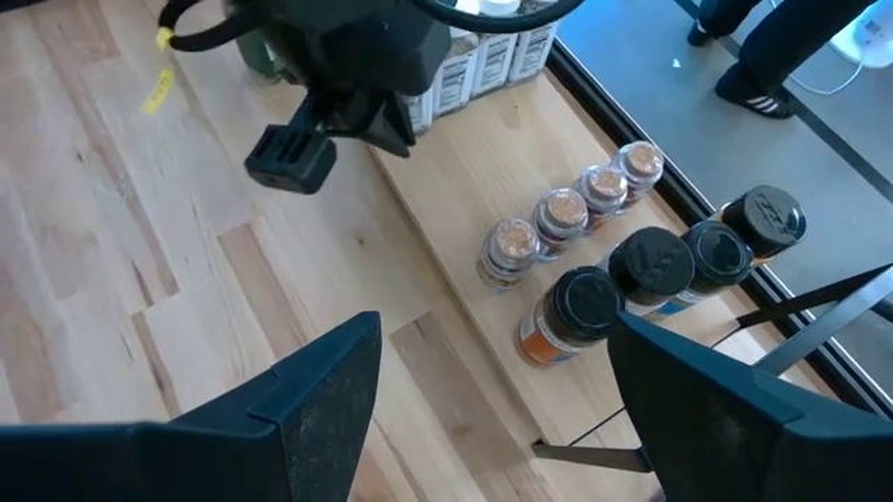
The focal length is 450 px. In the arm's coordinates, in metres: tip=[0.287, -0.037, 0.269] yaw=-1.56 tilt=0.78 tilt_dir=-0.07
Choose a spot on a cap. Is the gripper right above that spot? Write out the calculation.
Cap: at (763, 215)
Going straight down, the gripper lands at: (438, 415)
Error right in the picture ≈ 0.200 m
Error up in the picture ≈ 0.114 m
Picture right, in the arm's axes = (cos(yaw), sin(yaw)) = (cos(-1.56), sin(-1.56)) = (0.011, -1.000)
Picture up, in the arm's axes = (-sin(yaw), cos(yaw)) = (1.000, 0.011)
Move = error right · picture right + error up · picture up = 0.200 · (0.011, -1.000) + 0.114 · (1.000, 0.011) = (0.116, -0.199) m
Goal = tip + move = (0.287, -0.037) + (0.116, -0.199) = (0.403, -0.236) m
Length of the move = √(0.116² + (-0.199)²) = 0.230 m
Lined up (within 0.02 m)? 0.230 ≥ 0.02, so no
